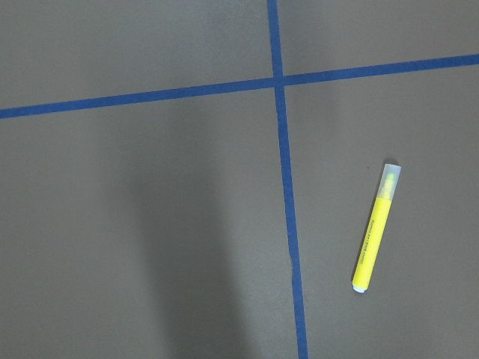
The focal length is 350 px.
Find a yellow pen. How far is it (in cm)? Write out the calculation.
Position in the image: (376, 228)
Edge pixels: (357, 292), (393, 164)
Size in pixels = √((393 − 357)² + (292 − 164)²) = 133 px
Physical size ≈ 13.4 cm
Depth = focal length × physical size / size in pixels = 350 × 13.4 / 133 = 35.3 cm
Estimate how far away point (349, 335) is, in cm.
36.5
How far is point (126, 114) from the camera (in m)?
0.367
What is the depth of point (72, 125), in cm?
37.2
